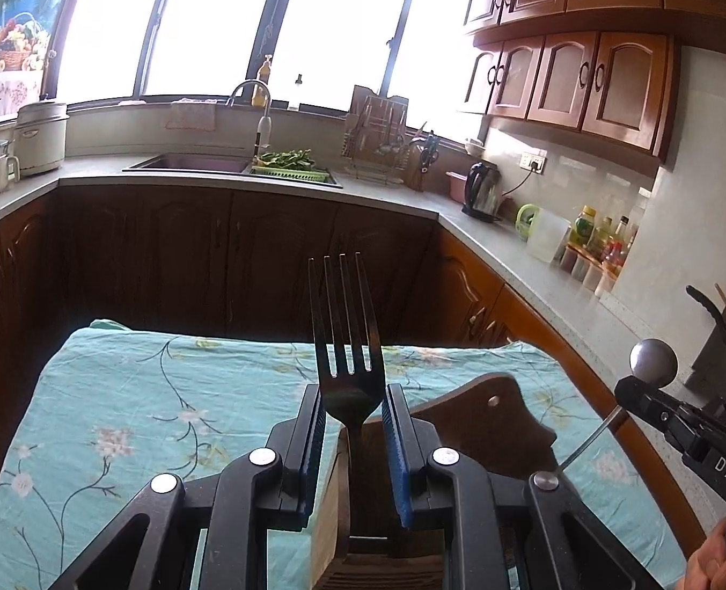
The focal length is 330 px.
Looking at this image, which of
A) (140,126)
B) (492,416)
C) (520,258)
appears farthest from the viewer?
(140,126)

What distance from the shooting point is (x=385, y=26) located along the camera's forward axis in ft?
4.411

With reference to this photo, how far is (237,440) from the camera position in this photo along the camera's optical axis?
26.9 cm

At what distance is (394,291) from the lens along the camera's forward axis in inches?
48.69

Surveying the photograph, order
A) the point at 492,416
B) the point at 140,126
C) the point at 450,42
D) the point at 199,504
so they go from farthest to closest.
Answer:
the point at 450,42 → the point at 140,126 → the point at 492,416 → the point at 199,504

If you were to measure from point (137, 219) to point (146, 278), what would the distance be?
0.228 meters

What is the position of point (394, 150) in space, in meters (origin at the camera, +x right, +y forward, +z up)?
(0.150, 1.448, 0.669)

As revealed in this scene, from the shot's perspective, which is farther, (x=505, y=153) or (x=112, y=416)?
(x=505, y=153)

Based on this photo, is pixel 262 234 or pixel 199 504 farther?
pixel 262 234

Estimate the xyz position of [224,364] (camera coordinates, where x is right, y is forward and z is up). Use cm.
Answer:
(-15.7, 35.0, -7.8)

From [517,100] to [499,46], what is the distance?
41.1 centimetres

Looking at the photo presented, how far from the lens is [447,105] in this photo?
1.664m

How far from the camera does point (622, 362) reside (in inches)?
20.08

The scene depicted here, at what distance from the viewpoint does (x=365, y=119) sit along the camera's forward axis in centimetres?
135.8

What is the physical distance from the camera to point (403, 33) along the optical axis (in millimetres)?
1378

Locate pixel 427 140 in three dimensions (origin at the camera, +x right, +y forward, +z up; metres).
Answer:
(0.308, 1.450, 0.734)

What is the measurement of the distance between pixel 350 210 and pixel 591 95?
3.132ft

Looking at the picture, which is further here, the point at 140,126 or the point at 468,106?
the point at 468,106

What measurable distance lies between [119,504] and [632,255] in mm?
1163

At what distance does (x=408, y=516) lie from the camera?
6.5cm

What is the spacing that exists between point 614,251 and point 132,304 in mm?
1773

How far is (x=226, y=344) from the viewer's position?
0.379 metres

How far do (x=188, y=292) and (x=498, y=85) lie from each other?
5.375 ft
